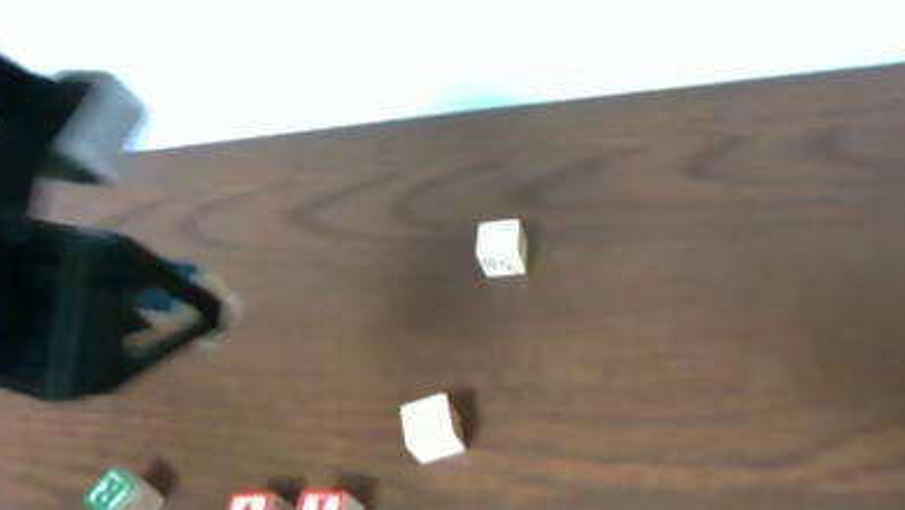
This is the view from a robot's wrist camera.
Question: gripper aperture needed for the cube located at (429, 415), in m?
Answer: 0.037

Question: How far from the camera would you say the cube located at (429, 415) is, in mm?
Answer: 480

